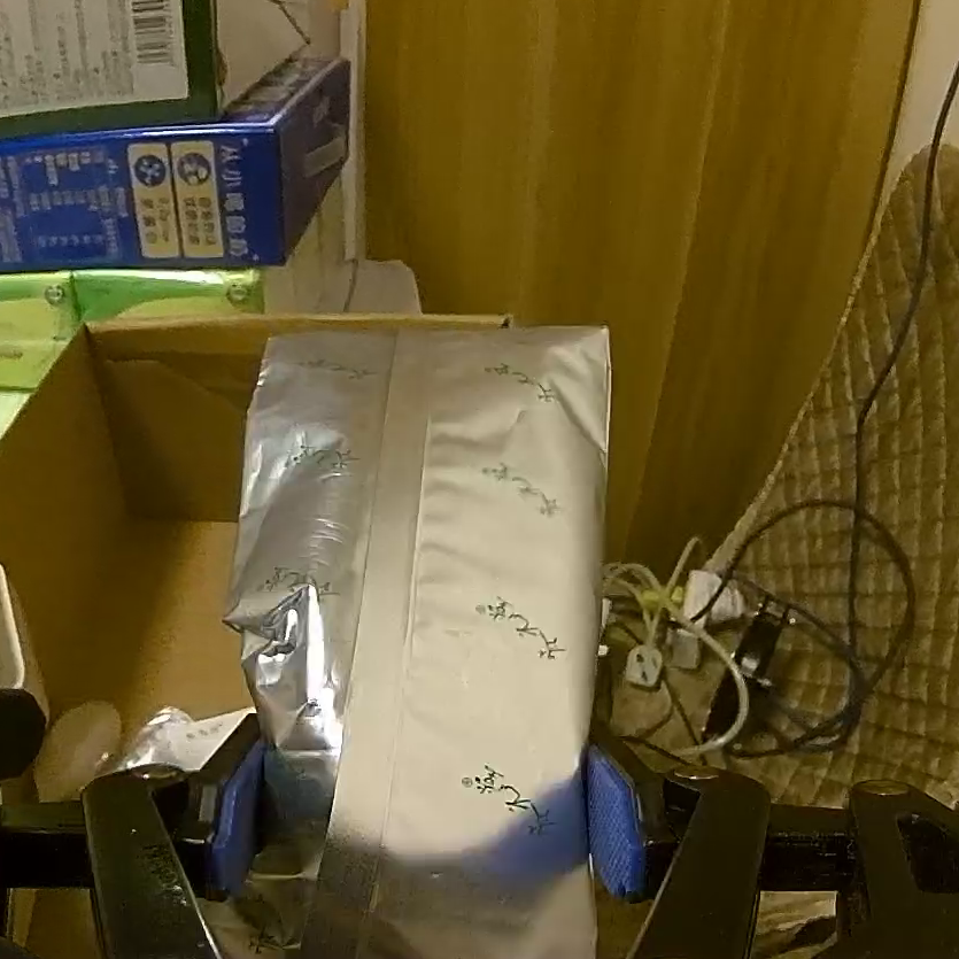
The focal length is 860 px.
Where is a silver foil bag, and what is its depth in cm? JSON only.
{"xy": [422, 496], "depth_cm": 13.8}
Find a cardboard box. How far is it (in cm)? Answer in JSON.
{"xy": [147, 25], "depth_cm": 39.9}
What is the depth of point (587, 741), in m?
0.121
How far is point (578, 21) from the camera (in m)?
0.586
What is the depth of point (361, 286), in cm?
67.2
